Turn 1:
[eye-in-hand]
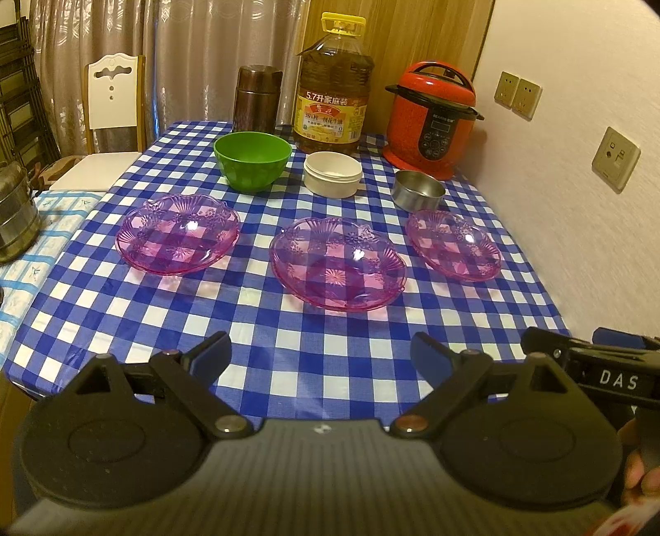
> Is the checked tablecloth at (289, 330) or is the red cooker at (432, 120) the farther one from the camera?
The red cooker is deeper.
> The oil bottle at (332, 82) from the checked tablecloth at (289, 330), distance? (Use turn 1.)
Just about 536 millimeters.
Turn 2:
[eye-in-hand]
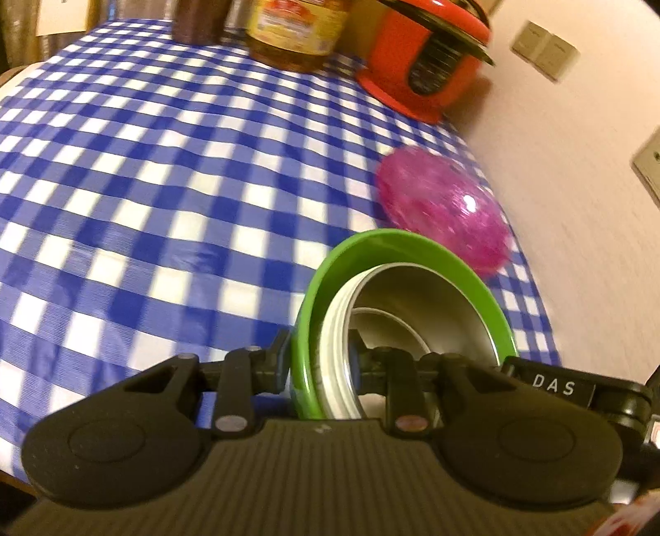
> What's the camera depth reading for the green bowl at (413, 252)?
Around 176 millimeters.
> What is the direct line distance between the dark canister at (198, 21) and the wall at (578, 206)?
Straight line: 730 millimeters.
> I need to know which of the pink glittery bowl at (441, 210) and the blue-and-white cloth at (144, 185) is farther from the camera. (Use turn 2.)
The pink glittery bowl, I'd say.
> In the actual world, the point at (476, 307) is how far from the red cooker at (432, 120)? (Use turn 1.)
Looks like 439 millimeters.
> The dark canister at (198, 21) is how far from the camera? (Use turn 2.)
That's 414 millimeters.
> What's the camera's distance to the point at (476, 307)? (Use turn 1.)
That's 430 millimeters.
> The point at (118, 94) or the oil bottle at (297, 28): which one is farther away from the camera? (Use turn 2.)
The oil bottle at (297, 28) is further.
